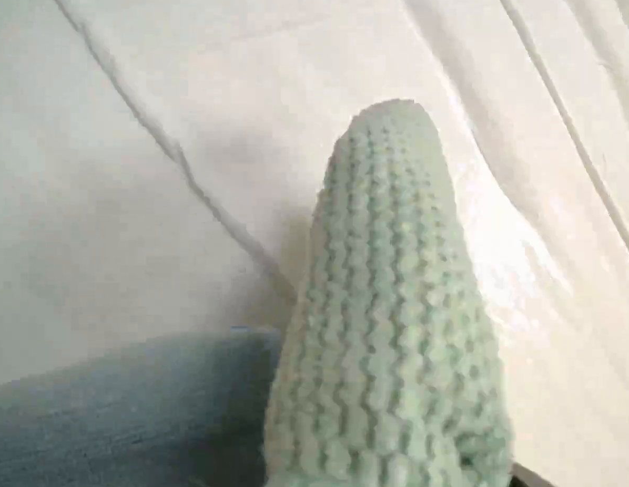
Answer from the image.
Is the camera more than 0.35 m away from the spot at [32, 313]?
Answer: nope
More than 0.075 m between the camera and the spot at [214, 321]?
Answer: yep
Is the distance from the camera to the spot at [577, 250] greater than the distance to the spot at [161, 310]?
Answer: yep
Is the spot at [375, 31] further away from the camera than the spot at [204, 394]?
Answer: yep
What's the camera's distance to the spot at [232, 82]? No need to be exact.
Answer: 0.20 m
